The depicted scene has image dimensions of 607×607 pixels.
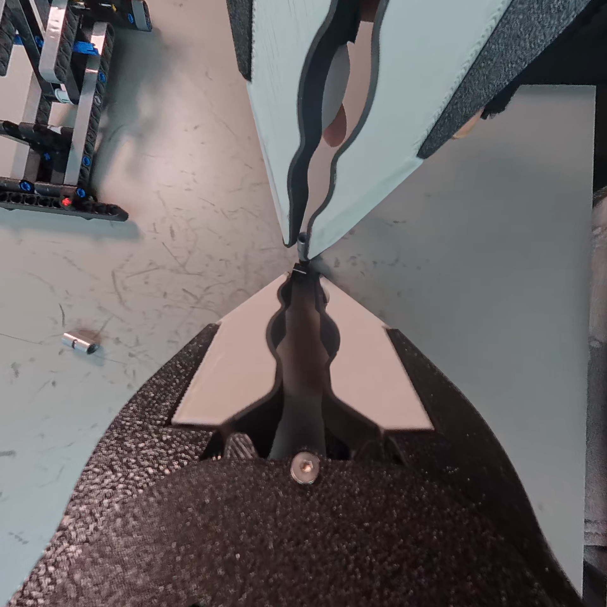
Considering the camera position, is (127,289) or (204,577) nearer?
(204,577)

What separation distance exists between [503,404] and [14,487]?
0.859 ft

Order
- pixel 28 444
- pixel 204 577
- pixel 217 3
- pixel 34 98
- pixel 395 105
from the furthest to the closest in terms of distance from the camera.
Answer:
pixel 217 3
pixel 34 98
pixel 28 444
pixel 395 105
pixel 204 577

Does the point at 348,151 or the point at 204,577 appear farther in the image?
the point at 348,151

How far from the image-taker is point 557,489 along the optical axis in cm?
13.4

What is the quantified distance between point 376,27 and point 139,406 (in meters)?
0.114

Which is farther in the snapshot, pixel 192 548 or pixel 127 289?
pixel 127 289

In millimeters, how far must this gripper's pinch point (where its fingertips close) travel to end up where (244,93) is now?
144

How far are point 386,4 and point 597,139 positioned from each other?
240 mm

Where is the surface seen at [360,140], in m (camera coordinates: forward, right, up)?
(0.080, 0.018, 0.051)

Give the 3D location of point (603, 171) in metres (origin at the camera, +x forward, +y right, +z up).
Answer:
(0.183, 0.215, 0.095)

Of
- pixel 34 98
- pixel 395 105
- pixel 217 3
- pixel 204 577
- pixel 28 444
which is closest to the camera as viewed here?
pixel 204 577

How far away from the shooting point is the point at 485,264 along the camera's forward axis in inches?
6.29

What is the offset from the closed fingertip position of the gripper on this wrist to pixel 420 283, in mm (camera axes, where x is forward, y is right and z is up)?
(4, 72, -2)

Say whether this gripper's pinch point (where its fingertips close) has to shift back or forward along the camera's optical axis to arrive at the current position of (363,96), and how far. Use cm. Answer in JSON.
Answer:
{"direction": "forward", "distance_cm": 3.0}

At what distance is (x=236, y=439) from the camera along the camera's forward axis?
0.195 feet

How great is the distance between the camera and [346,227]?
10.5cm

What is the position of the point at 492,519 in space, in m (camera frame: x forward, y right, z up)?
(0.048, 0.036, -0.041)

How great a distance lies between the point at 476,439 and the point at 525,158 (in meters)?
0.207

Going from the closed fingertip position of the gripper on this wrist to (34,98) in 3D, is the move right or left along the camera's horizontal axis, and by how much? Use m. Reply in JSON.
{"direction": "left", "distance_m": 0.166}

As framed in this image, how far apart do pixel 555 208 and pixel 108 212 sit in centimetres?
28.1

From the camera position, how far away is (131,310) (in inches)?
5.86

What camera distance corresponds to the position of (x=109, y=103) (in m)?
0.176

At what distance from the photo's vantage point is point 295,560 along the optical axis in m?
0.040

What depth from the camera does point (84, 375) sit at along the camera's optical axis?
5.55 inches

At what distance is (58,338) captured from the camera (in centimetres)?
14.4

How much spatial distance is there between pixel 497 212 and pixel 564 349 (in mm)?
92
